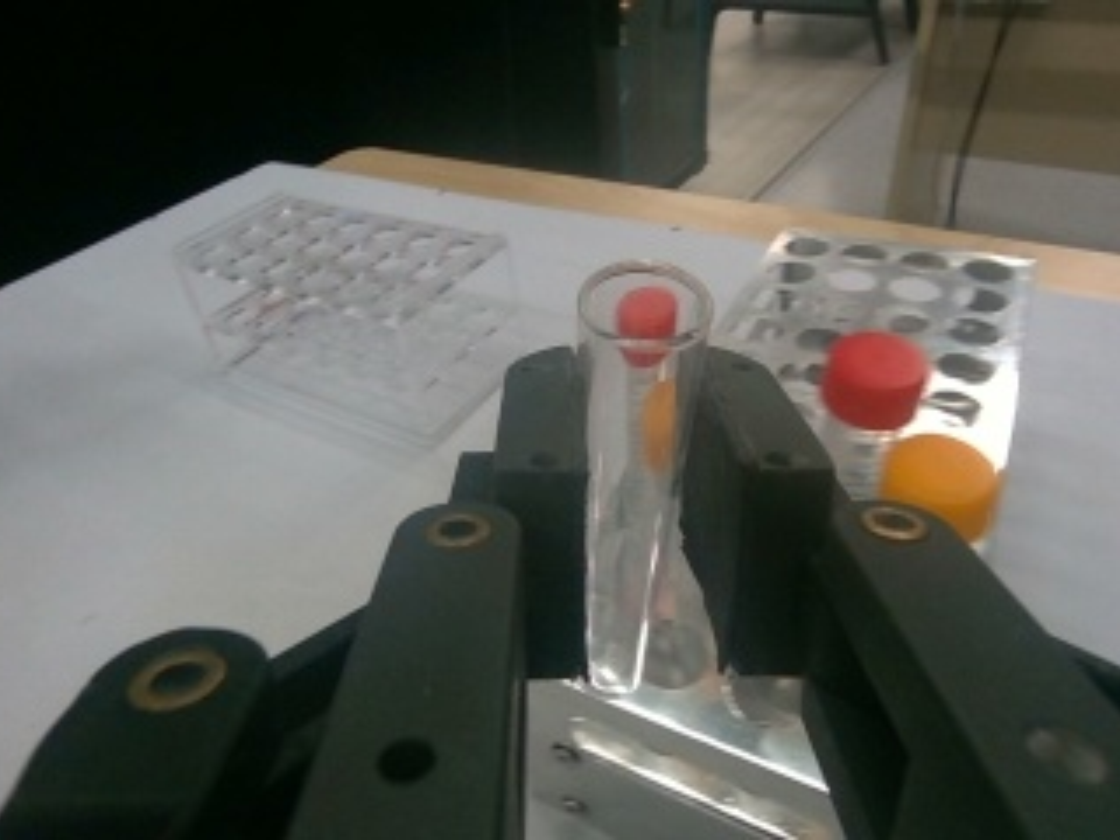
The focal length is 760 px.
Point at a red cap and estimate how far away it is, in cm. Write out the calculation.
Location: (873, 379)
Edges: (824, 381), (925, 381)
Size in the image = 925 - 824 = 101 px
Actual size ≈ 2.0 cm
Distance = focal length * actual size / size in the image = 760 * 2.0 / 101 = 15.0 cm
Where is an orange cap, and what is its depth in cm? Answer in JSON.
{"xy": [939, 477], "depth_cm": 13.8}
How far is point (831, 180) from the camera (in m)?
2.27
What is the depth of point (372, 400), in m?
0.37
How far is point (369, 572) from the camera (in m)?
0.30
